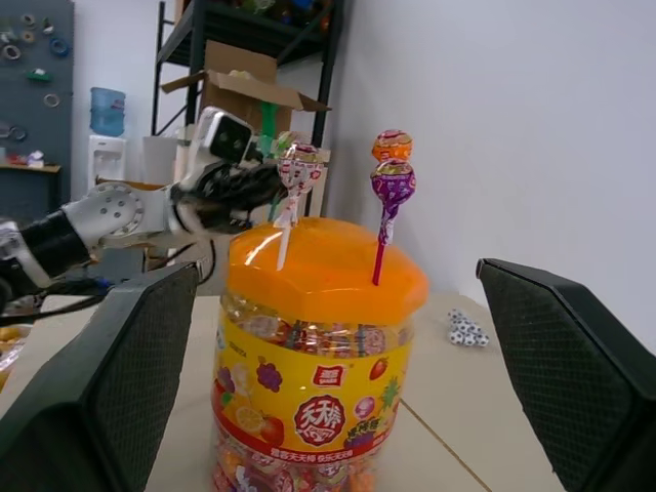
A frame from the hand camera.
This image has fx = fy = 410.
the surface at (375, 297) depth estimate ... 23.7 cm
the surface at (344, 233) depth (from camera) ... 29.2 cm
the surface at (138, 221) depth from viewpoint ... 38.1 cm
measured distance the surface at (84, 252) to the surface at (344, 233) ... 24.9 cm
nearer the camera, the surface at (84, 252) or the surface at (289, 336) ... The surface at (289, 336)
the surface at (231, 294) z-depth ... 26.7 cm
